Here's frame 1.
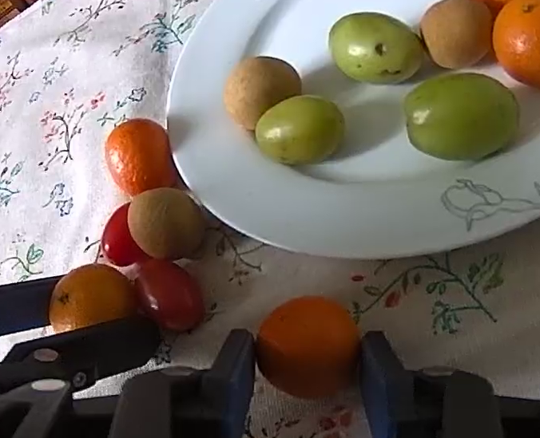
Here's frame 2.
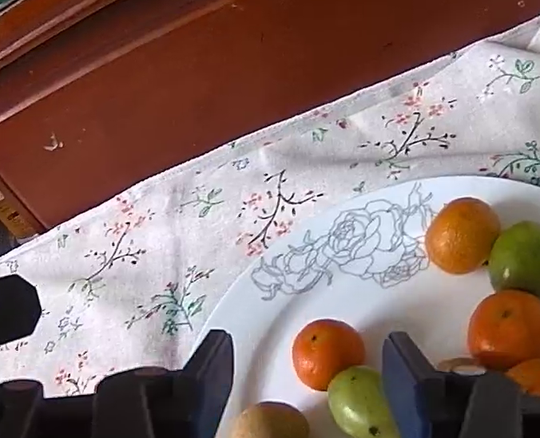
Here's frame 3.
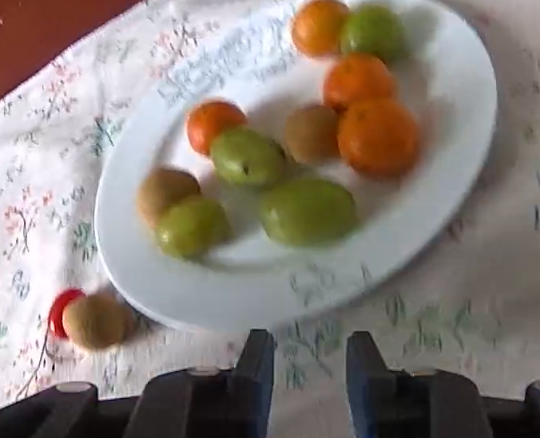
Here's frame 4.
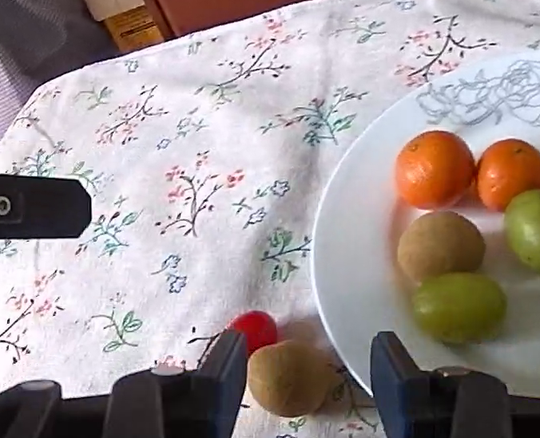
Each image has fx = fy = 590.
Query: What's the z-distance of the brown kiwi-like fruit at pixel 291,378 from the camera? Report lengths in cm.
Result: around 19 cm
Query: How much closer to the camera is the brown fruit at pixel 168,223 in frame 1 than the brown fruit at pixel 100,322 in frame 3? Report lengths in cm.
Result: 5 cm
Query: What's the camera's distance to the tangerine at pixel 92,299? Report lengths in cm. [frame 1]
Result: around 20 cm
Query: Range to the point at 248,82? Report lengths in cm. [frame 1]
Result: around 22 cm
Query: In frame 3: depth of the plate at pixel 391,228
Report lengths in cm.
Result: around 22 cm
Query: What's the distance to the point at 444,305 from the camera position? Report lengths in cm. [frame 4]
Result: around 19 cm
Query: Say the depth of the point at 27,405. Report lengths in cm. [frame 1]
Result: around 8 cm
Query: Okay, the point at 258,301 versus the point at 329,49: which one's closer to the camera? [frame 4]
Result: the point at 258,301
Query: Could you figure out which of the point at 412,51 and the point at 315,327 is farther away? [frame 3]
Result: the point at 412,51
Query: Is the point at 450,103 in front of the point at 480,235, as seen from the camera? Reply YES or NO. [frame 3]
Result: NO
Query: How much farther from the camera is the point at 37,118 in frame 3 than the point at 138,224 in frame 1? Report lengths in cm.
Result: 22 cm
